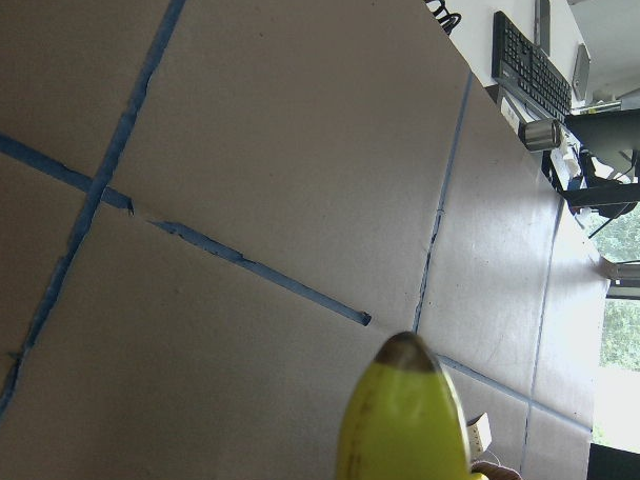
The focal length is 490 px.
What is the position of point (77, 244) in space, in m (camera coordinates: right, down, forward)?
(-0.151, 0.003, 0.305)

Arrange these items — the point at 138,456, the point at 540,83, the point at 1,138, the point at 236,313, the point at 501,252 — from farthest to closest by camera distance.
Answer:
the point at 540,83 → the point at 501,252 → the point at 236,313 → the point at 138,456 → the point at 1,138

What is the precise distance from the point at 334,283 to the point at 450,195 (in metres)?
0.25

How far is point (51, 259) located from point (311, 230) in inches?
8.84

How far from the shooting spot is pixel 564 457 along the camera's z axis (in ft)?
3.15

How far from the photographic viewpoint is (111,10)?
1.064 ft

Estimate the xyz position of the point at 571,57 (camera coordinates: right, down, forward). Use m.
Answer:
(0.689, -0.501, 1.344)

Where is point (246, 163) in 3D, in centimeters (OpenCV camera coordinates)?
(-6.0, -6.3, 40.3)

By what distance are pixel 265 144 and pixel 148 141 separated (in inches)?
4.20

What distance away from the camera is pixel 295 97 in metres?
0.45

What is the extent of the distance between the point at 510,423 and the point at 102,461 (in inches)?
25.71

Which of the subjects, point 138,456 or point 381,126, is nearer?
point 138,456

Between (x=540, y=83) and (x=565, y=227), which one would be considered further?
(x=540, y=83)

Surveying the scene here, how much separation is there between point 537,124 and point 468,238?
1.207 feet

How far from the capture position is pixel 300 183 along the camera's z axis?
1.469 feet

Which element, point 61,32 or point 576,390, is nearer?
point 61,32

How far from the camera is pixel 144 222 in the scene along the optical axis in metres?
0.34

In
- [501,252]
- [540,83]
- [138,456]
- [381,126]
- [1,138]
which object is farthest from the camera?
[540,83]

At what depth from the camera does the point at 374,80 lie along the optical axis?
20.91 inches

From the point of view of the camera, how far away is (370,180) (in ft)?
1.71

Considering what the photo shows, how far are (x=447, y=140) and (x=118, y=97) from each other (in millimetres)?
441

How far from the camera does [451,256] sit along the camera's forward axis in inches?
25.47

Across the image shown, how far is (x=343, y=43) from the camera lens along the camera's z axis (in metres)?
0.50
